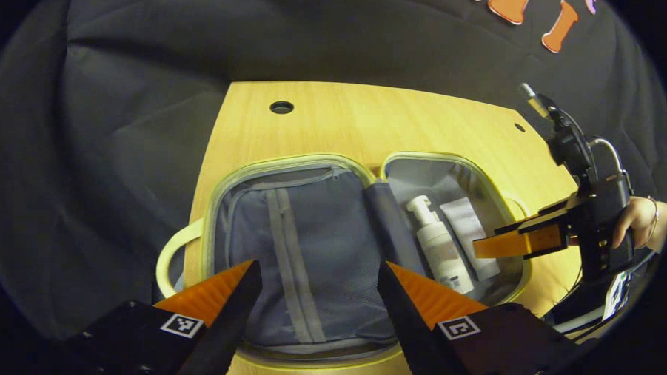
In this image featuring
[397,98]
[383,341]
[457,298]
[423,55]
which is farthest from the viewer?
[397,98]

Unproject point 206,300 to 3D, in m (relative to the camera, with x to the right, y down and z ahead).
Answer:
(-0.058, 0.062, 0.088)

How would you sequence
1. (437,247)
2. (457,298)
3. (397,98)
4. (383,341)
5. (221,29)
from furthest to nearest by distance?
(397,98) > (221,29) > (437,247) > (383,341) > (457,298)

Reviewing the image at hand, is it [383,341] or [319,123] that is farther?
[319,123]

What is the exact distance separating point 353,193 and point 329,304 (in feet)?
0.592

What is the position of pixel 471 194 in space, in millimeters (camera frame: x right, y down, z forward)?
(276, 21, 418)

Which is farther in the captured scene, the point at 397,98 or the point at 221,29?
the point at 397,98

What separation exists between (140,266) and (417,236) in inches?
40.94

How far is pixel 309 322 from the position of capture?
22.8cm

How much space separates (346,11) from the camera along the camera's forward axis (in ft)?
1.251

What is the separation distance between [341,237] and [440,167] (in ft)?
0.821

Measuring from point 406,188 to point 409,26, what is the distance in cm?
42.5

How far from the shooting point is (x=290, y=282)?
256mm

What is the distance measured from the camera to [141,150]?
1.640 ft

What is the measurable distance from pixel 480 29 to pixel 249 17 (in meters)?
0.557

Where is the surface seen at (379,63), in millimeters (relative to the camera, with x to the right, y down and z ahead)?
(125, -363, 529)

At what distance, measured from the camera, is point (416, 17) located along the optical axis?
1.250 feet

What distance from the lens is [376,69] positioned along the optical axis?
55.4 centimetres

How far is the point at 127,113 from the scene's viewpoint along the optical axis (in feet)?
1.333

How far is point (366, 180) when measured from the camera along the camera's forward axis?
34.3 centimetres

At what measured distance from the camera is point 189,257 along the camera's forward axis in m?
0.259

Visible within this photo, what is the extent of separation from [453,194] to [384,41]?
0.428 meters

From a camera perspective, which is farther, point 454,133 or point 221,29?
point 454,133
